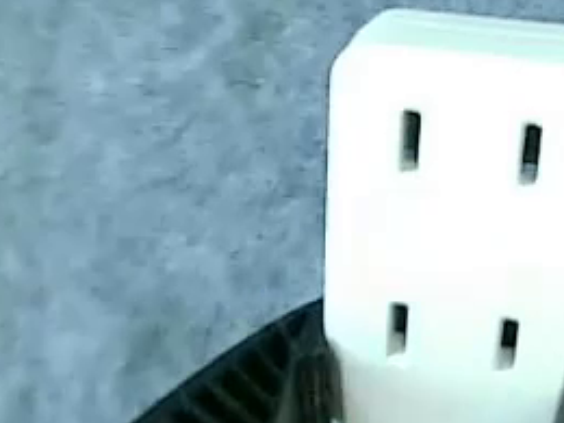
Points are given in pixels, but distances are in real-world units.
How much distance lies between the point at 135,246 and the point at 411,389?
0.08 metres

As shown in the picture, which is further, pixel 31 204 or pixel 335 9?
pixel 31 204

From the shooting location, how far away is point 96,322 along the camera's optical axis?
0.19 meters

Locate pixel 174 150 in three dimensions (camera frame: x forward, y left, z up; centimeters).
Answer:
(17.2, 1.8, 1.0)

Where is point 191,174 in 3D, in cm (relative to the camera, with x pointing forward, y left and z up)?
(17.2, 1.5, 0.6)

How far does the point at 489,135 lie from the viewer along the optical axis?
10.3 centimetres

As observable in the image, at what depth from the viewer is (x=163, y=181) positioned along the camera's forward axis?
174mm

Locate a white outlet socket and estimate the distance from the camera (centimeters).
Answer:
(473, 241), 10.8 centimeters

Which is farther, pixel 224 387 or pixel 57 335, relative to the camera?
pixel 57 335

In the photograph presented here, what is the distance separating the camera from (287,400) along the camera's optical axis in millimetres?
113

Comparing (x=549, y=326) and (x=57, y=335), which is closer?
(x=549, y=326)

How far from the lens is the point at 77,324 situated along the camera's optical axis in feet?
0.63

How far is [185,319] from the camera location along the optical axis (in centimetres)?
18.2

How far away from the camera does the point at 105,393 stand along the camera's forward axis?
194 millimetres

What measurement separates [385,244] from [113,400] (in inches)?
3.87

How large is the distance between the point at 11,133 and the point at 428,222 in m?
0.10

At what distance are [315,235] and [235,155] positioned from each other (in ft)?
0.06

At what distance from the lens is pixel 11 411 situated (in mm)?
204
